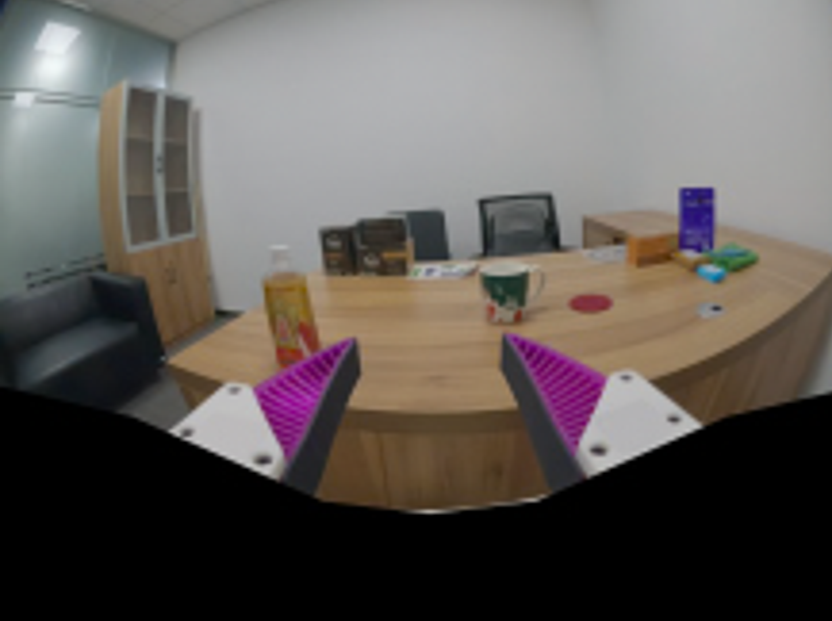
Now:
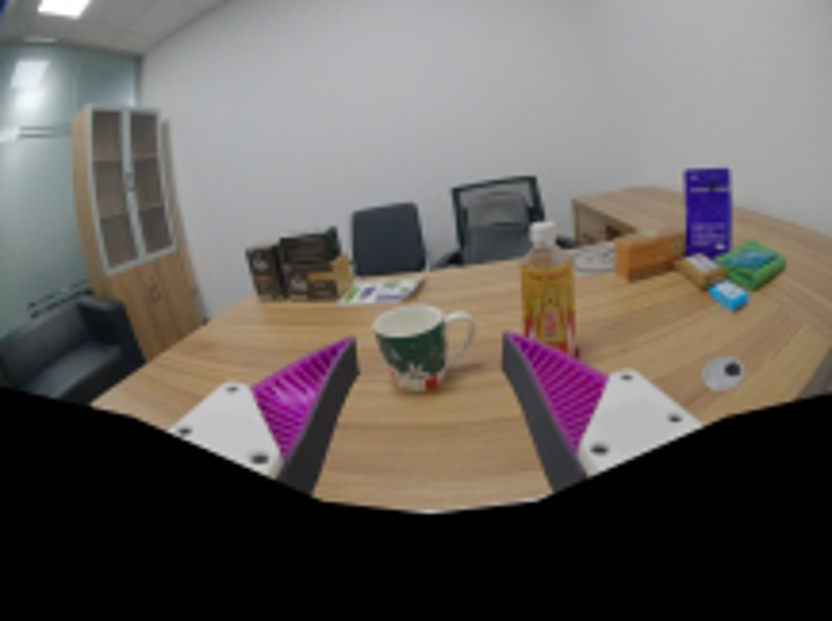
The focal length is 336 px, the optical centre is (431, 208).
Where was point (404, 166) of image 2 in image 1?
[432, 177]
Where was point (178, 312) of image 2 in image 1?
[192, 297]
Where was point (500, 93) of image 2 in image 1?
[523, 119]
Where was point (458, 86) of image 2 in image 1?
[486, 108]
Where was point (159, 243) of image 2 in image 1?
[180, 228]
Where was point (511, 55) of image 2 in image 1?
[535, 85]
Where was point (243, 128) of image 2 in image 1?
[280, 126]
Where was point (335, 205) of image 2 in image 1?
[364, 206]
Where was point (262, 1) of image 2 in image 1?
[307, 7]
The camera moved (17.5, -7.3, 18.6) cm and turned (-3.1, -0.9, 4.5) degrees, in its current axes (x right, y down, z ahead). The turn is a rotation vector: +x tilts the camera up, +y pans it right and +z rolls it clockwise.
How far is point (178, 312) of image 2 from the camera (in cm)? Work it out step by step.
Same point in image 1: (192, 297)
Lens distortion: too large to triangulate
Estimated depth: about 187.2 cm
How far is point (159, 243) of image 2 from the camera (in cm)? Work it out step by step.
Same point in image 1: (180, 228)
Lens distortion: too large to triangulate
Estimated depth: about 180.3 cm
